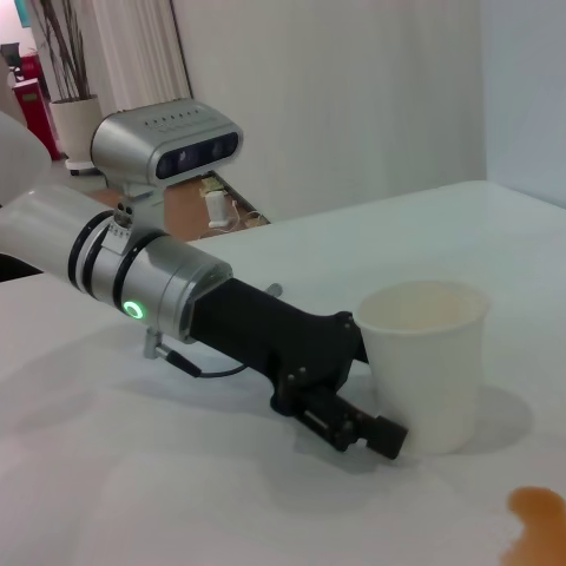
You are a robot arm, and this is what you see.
Width-wise, the cup seen at [423, 361] comes in at 2.4 in.
The longest measurement of the cup seen at [423, 361] is around 3.8 in.
In camera coordinates, the cup seen at [423, 361] has a depth of 14.1 in.
